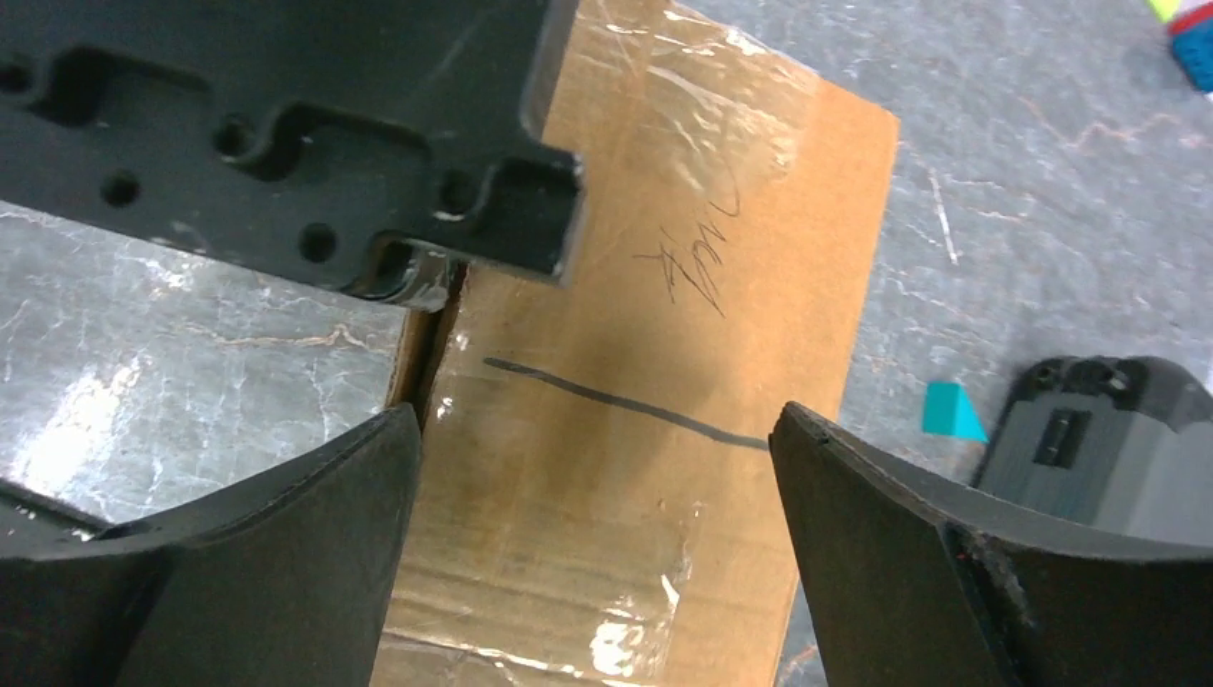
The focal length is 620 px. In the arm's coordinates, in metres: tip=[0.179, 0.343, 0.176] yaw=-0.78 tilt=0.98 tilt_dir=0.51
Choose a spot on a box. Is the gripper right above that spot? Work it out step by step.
Box: at (600, 566)
Where the gripper would land: (582, 412)
Error right in the image ≈ 0.005 m
Error up in the image ≈ -0.039 m
Image right, in the arm's axes = (cos(yaw), sin(yaw)) = (cos(-0.78), sin(-0.78)) = (0.711, -0.703)
Image up, in the arm's axes = (-sin(yaw), cos(yaw)) = (0.703, 0.711)
Move = error right × image right + error up × image up = 0.005 × (0.711, -0.703) + (-0.039) × (0.703, 0.711) = (-0.024, -0.031) m
Goal = tip + move = (0.179, 0.343) + (-0.024, -0.031) = (0.155, 0.312) m
Distance to move = √((-0.024)² + (-0.031)²) = 0.039 m
Lined up (within 0.02 m)? 0.039 ≥ 0.02, so no
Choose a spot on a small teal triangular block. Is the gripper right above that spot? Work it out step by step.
Small teal triangular block: at (949, 415)
Where the gripper would land: (582, 412)
Error right in the image ≈ 0.316 m
Error up in the image ≈ -0.018 m
Image right, in the arm's axes = (cos(yaw), sin(yaw)) = (cos(-0.78), sin(-0.78)) = (0.711, -0.703)
Image up, in the arm's axes = (-sin(yaw), cos(yaw)) = (0.703, 0.711)
Move = error right × image right + error up × image up = 0.316 × (0.711, -0.703) + (-0.018) × (0.703, 0.711) = (0.212, -0.235) m
Goal = tip + move = (0.179, 0.343) + (0.212, -0.235) = (0.391, 0.108) m
Distance to move = √(0.212² + (-0.235)²) = 0.316 m
Lined up (within 0.02 m)? 0.316 ≥ 0.02, so no
